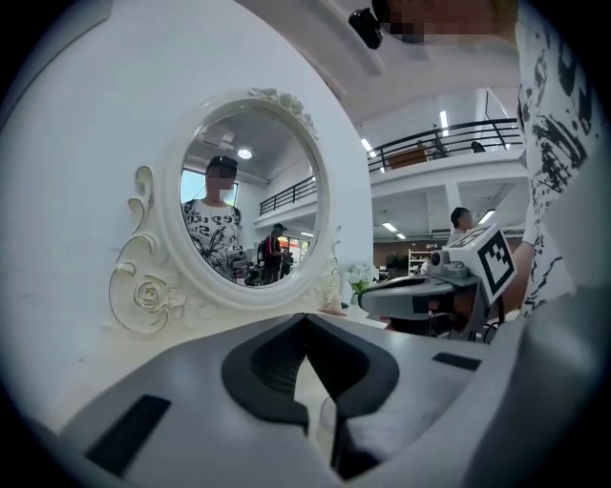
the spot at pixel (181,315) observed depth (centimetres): 21.1
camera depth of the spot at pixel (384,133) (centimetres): 292.0
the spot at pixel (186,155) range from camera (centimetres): 23.0
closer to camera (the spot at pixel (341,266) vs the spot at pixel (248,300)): spot at pixel (248,300)
